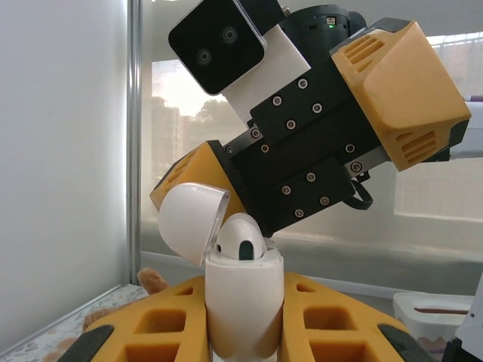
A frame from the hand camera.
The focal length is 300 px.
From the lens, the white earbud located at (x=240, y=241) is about 79mm away.
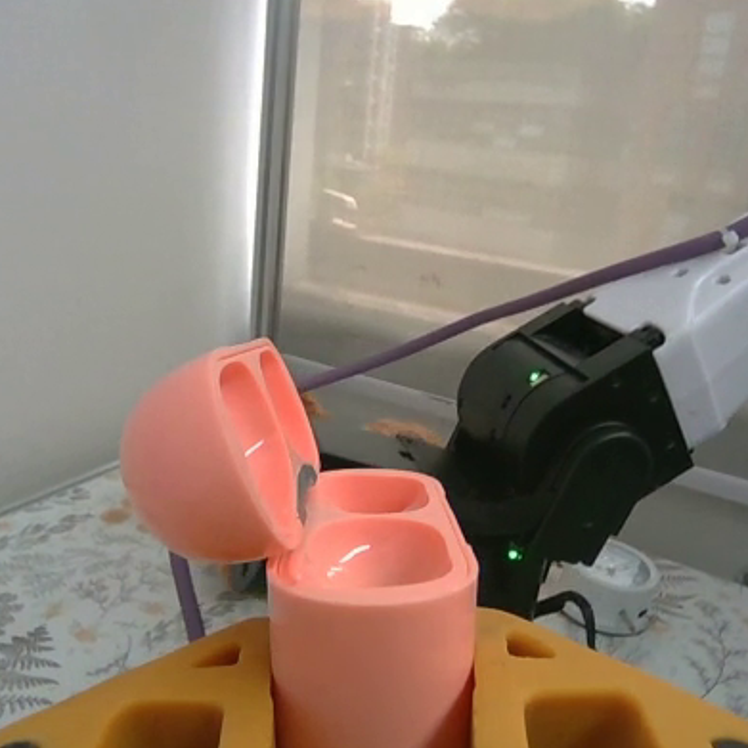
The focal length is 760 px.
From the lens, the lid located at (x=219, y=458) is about 68mm away.
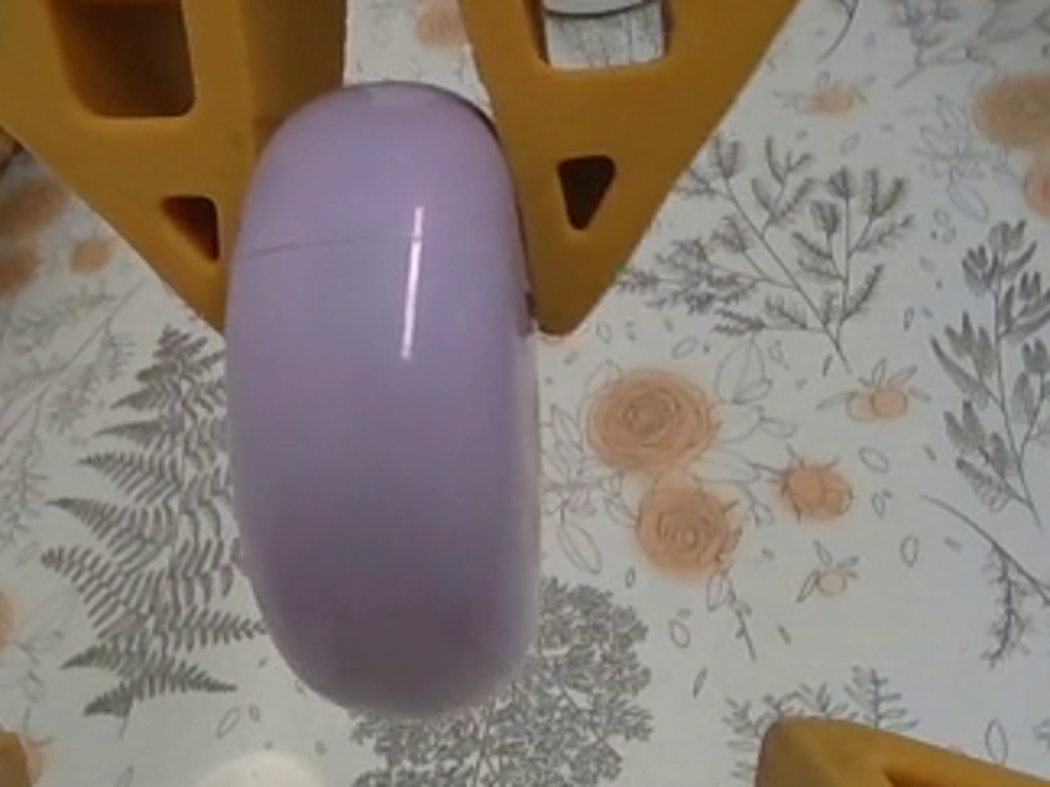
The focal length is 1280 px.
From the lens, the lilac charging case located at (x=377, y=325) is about 82mm away.
